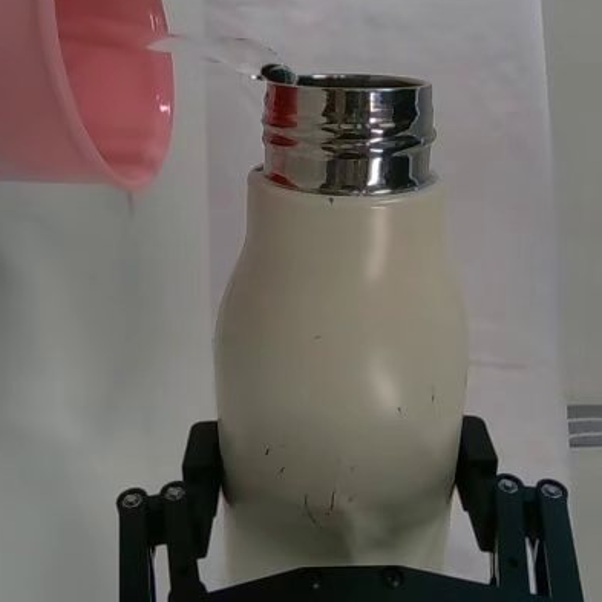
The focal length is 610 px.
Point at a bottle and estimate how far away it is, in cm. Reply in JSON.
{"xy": [342, 363], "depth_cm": 13.5}
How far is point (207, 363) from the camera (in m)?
0.486
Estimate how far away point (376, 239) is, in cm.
13.1
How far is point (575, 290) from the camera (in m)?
0.793
